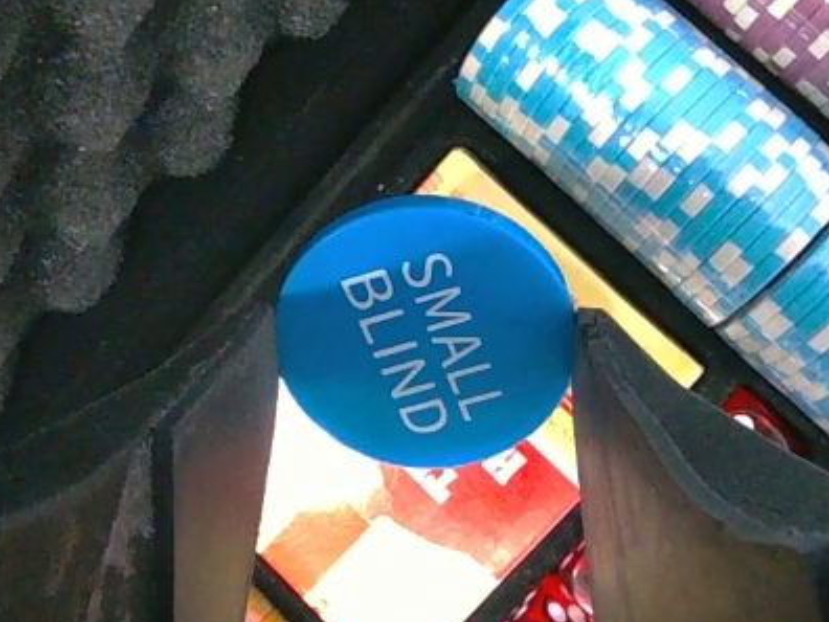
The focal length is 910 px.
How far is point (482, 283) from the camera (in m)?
0.140
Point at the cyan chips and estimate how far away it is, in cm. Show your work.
Pixel: (689, 164)
Edge pixels: (580, 206), (720, 53)
Size in the image = sqrt((720 - 580)**2 + (206 - 53)**2) = 207 px
Real size ~ 3.7 cm
Distance = focal length * real size / size in the image = 910 * 3.7 / 207 = 16.3 cm
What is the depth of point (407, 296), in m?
0.140
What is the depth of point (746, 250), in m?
0.156
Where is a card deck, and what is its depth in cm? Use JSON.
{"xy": [423, 539], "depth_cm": 18.3}
